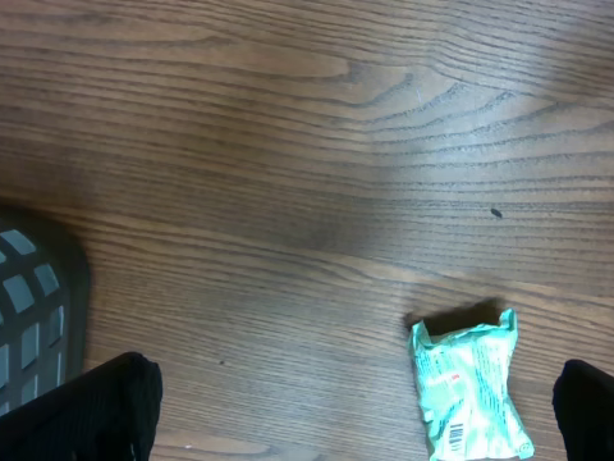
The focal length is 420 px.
The sideways and vertical offset from the gripper's axis to the teal packet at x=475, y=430 is 0.084 m right and 0.175 m down.
Along the gripper's pointing direction, the teal packet lies ahead of the fingertips by 0.124 m.
